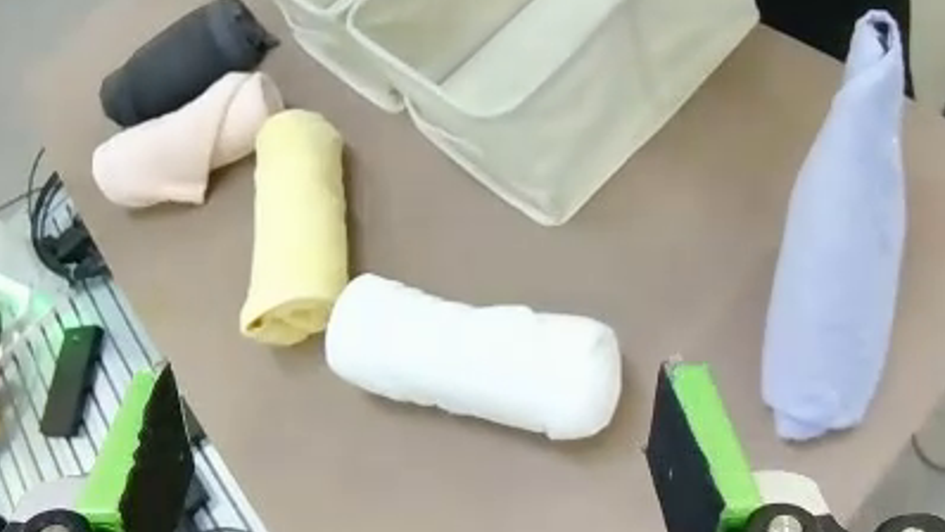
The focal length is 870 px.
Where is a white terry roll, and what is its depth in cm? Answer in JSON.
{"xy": [537, 371], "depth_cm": 54.5}
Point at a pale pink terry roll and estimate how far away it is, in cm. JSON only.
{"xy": [157, 162], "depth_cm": 86.3}
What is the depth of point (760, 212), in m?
0.62
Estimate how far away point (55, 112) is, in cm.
113.8
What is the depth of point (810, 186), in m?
0.49
